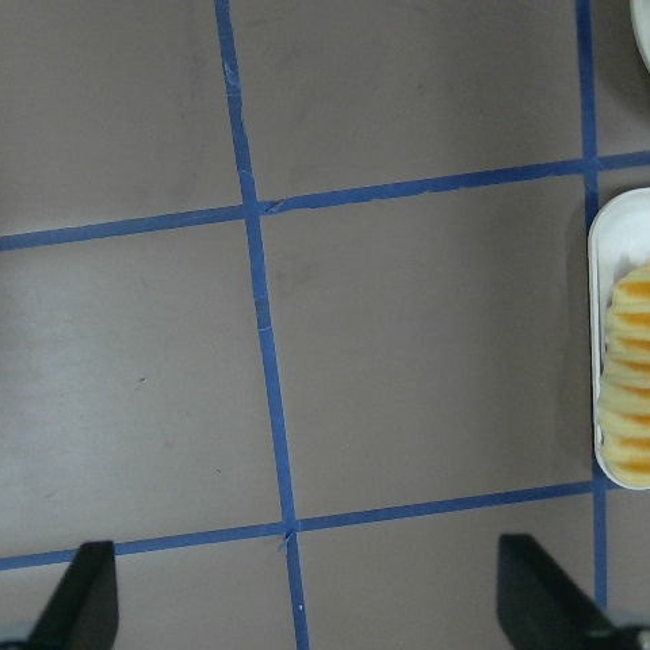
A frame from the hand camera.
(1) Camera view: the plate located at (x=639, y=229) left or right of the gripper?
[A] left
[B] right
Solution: B
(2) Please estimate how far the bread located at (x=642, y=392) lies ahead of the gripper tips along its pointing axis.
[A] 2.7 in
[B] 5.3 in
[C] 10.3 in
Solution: C
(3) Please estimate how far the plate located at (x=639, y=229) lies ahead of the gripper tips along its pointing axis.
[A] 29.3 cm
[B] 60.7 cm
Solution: A
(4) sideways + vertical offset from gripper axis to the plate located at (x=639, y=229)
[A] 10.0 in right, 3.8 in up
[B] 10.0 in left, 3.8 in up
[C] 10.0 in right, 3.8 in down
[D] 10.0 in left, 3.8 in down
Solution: A
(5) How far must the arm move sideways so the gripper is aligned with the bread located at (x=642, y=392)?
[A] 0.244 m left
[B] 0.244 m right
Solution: B
